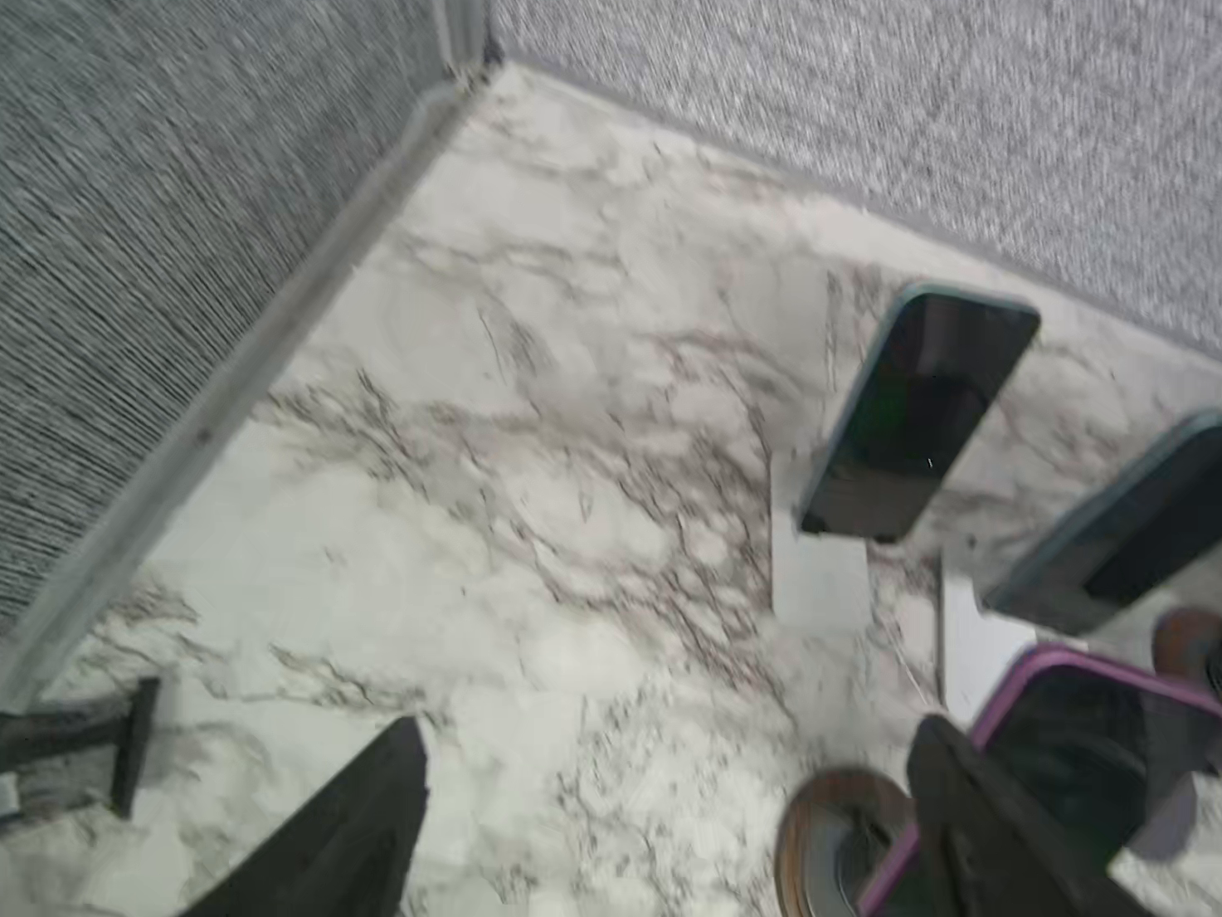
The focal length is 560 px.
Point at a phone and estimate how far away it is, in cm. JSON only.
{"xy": [952, 338], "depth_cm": 25.3}
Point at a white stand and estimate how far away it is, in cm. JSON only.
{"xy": [820, 566], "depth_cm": 35.9}
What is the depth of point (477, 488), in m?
0.344
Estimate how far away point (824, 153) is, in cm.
53.1
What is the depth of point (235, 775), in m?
0.267
